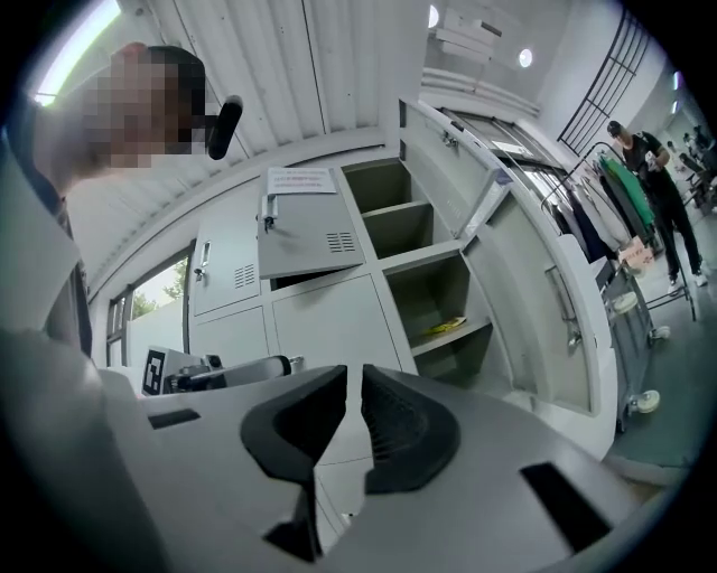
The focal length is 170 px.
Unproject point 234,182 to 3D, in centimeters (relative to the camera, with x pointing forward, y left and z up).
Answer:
(116.3, 108.1, 88.6)

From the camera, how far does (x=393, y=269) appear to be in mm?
429

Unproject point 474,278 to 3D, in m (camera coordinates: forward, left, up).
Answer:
(0.410, -0.319, 0.015)

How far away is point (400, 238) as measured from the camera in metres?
0.730

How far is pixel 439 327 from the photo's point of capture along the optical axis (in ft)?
1.879

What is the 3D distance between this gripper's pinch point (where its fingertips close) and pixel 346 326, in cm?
27.8

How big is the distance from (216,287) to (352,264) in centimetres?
41.9

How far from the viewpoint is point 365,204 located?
2.499 ft

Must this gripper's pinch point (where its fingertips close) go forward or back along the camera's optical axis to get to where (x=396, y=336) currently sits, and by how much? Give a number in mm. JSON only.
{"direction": "forward", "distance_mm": 262}

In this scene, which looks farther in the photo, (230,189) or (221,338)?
(230,189)

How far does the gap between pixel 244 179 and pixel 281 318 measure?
1503 millimetres

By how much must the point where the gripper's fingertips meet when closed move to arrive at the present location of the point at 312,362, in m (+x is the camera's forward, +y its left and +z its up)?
(0.250, 0.097, -0.125)

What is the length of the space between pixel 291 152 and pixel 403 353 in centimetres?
163.1

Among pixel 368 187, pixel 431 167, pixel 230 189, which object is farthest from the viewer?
pixel 230 189

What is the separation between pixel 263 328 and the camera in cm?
38.5

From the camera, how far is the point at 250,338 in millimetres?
378

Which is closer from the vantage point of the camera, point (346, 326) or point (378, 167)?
point (346, 326)

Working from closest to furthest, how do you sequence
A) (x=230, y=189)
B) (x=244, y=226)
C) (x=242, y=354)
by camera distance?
(x=242, y=354) < (x=244, y=226) < (x=230, y=189)

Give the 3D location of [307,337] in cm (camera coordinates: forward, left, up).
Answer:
(37.5, 11.7, -12.5)

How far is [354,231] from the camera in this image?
465 mm

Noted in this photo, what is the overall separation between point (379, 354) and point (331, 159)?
1.567 meters

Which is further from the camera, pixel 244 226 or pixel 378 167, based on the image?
pixel 378 167

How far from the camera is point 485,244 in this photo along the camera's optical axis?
1.082 feet

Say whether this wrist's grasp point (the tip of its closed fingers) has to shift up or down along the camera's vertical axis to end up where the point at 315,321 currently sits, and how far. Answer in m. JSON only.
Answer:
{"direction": "down", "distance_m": 0.037}

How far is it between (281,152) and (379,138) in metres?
0.860

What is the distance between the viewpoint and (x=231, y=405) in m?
0.048

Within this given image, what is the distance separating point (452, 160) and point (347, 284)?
0.402 meters
